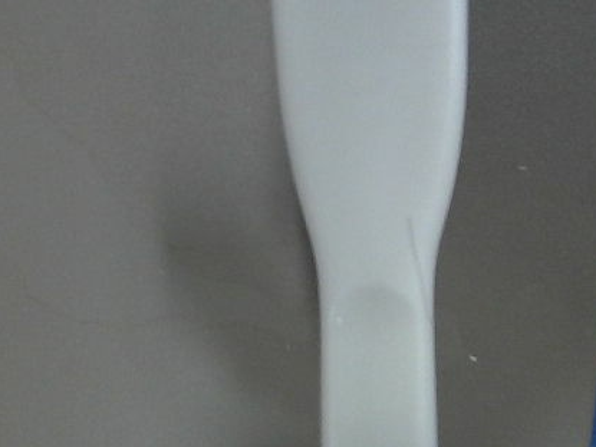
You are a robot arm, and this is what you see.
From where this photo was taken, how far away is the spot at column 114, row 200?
Roughly 7.7 inches.

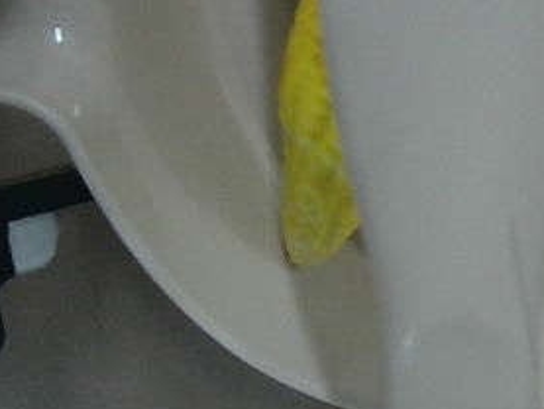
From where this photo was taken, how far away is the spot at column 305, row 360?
Roughly 8.0 inches.

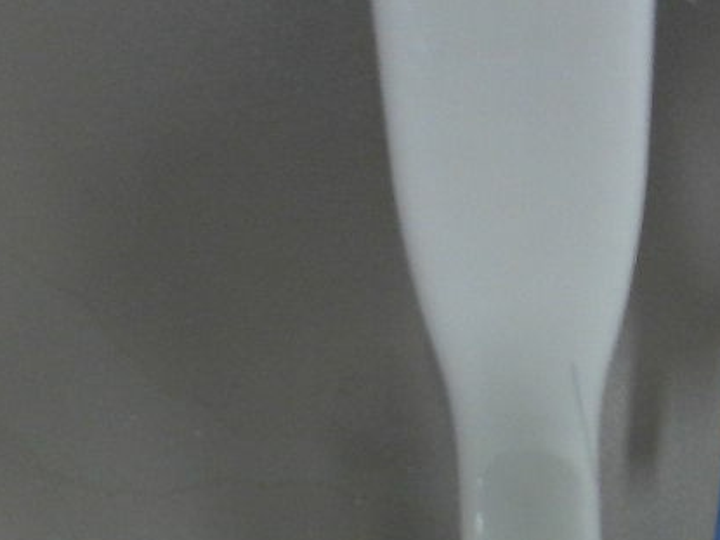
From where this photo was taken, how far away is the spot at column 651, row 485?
Roughly 7.4 inches.

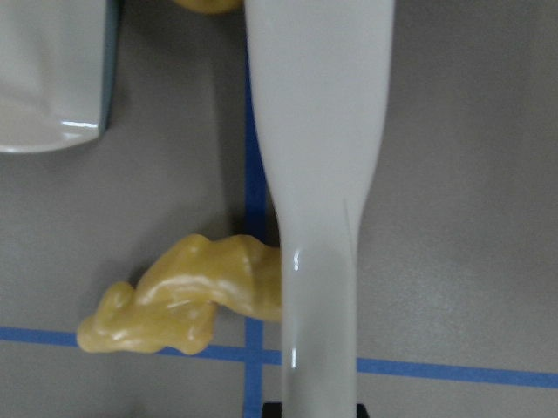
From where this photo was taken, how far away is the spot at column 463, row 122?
Roughly 6.7 inches.

